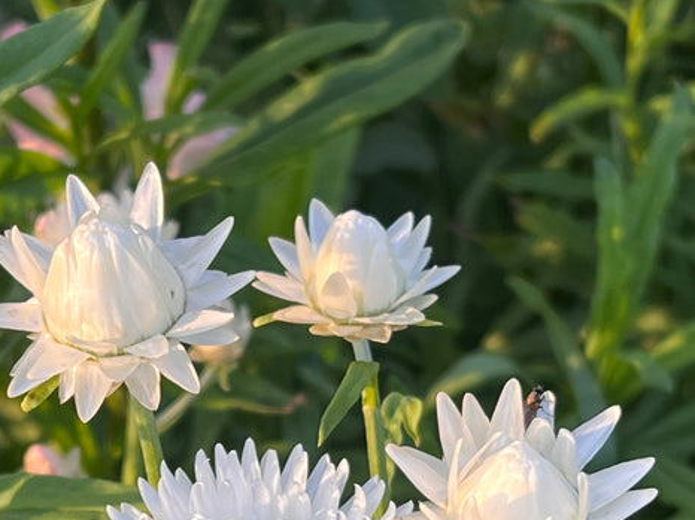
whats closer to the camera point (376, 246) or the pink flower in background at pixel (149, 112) point (376, 246)
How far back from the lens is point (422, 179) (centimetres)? 64.4 centimeters
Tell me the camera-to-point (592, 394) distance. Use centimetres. 48.7 centimeters
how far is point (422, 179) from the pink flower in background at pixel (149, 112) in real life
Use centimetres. 17.0 centimeters
